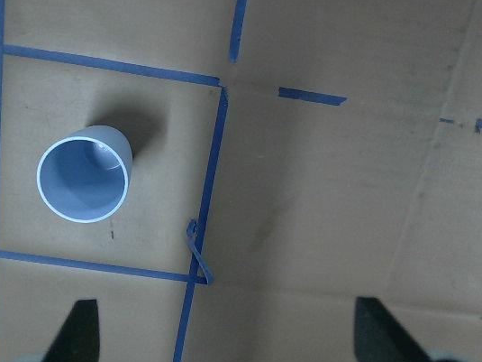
**Question:** The cup is to the right of the end effector, true? Answer yes or no.
**Answer:** no

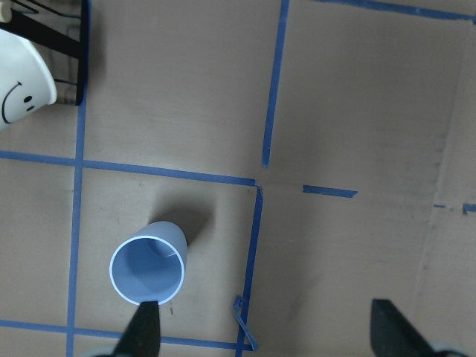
**Question:** The cup at pixel (147, 264) is to the right of the end effector, true? Answer yes or no.
**Answer:** no

